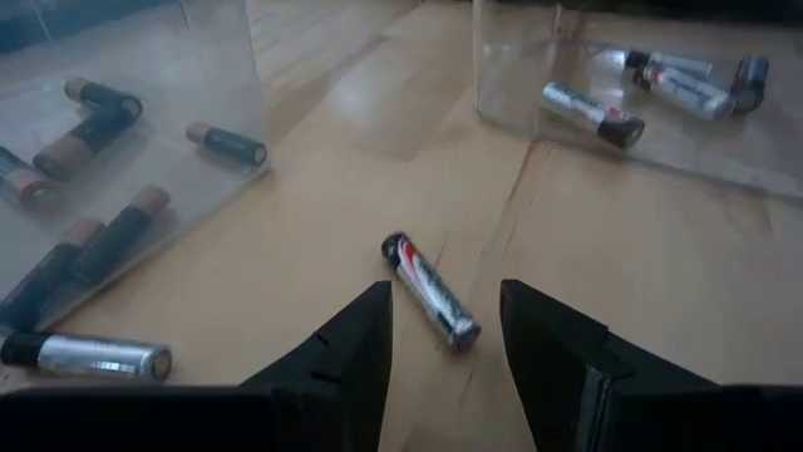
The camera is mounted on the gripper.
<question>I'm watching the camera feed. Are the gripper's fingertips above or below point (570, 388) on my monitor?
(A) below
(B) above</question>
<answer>B</answer>
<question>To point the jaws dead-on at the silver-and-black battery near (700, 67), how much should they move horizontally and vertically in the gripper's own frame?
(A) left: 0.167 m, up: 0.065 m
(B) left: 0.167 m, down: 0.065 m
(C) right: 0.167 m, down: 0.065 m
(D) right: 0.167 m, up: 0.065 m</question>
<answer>D</answer>
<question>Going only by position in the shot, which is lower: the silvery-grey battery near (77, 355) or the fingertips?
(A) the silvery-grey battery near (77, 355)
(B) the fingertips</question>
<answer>A</answer>
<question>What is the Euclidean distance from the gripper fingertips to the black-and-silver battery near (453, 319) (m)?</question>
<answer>0.009 m.</answer>
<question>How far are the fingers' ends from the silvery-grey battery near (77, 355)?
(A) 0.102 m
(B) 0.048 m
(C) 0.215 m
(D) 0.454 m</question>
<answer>A</answer>
